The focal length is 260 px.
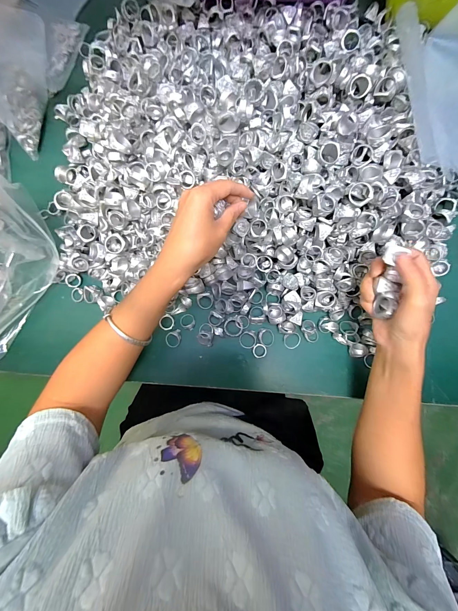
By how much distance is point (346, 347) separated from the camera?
15.21 inches

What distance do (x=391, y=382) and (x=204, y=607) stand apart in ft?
0.883

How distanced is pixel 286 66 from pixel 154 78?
7.06 inches

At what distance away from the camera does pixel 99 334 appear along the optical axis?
28.4 centimetres

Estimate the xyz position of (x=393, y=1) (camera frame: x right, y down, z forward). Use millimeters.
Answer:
(256, -472, 403)

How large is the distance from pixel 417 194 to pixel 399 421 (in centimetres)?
28.9

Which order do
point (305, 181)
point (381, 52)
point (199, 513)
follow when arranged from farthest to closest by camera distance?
point (381, 52), point (305, 181), point (199, 513)

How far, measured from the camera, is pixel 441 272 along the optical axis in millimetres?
382

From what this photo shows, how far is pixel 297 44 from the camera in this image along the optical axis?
1.296 ft

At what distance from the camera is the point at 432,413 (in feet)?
3.298

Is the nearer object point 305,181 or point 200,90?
point 305,181

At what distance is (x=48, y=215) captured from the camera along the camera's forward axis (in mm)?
413

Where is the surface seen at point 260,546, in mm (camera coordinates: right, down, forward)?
(23, 173, 186)

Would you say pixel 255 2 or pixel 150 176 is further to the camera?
pixel 255 2

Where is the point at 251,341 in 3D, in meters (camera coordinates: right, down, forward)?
(0.034, 0.054, 0.391)

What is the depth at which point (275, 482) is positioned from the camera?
0.228 m

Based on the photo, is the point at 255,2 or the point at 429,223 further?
the point at 255,2

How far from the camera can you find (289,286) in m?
0.375

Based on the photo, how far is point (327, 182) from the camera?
1.109 ft

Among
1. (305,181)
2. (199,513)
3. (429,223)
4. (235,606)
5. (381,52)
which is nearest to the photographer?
(235,606)

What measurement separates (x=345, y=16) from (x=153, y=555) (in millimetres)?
697

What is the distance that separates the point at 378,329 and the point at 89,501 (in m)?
0.336

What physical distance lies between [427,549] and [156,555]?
10.42 inches
